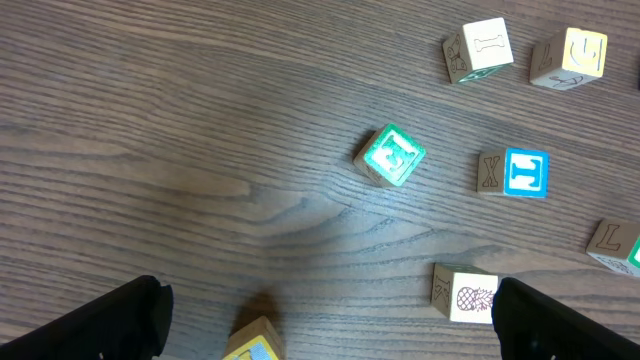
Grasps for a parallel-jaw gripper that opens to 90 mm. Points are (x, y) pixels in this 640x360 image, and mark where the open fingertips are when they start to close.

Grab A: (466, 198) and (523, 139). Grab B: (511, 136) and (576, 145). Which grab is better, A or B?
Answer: A

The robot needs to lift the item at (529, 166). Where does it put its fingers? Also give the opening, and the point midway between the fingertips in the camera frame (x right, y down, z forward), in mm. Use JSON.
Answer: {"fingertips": [[505, 206], [509, 146]], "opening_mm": 44, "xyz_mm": [135, -4, 234]}

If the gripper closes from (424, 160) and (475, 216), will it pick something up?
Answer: No

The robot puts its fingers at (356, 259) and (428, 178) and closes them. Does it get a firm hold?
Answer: No

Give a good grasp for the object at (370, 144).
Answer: [[353, 132], [411, 184]]

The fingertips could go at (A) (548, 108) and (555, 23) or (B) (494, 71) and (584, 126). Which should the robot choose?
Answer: A

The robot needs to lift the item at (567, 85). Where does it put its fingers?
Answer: [[508, 39], [599, 91]]

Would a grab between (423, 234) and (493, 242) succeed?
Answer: No

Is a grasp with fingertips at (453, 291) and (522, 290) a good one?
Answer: No

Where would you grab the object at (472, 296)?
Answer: [[416, 333], [485, 238]]

